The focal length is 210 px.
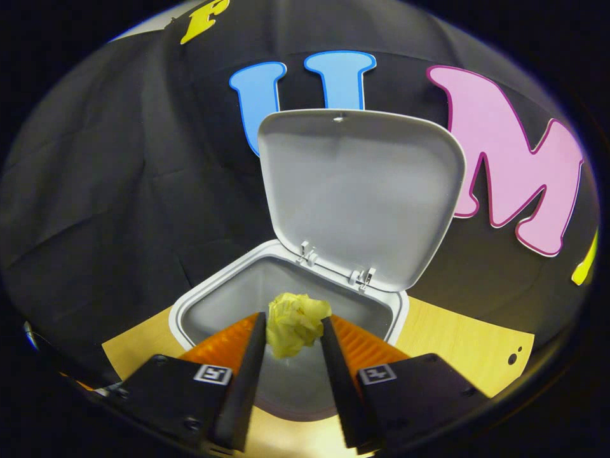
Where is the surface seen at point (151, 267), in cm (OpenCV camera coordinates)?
(-50.8, 14.3, 52.1)

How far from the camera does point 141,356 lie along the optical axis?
1.017ft

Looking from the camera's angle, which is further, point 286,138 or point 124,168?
point 124,168

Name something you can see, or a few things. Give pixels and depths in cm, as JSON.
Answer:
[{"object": "crumpled paper", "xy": [296, 321], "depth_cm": 12.4}]

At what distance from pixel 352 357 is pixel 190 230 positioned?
66.4cm

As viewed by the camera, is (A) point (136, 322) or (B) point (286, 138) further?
(A) point (136, 322)

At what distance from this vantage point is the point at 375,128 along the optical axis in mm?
126

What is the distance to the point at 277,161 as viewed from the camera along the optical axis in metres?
0.206

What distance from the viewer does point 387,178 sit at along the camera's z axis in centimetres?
14.6

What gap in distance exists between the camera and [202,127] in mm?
409

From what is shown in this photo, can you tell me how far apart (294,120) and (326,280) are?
0.211 metres

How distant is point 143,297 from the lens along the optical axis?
0.474 m

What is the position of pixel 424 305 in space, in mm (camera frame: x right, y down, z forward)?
(339, 236, 457)

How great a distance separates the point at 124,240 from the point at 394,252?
683 millimetres

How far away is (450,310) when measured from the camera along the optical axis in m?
0.389

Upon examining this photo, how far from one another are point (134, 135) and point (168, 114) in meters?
0.144

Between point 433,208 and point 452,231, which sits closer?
point 433,208

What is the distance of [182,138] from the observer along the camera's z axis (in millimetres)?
416
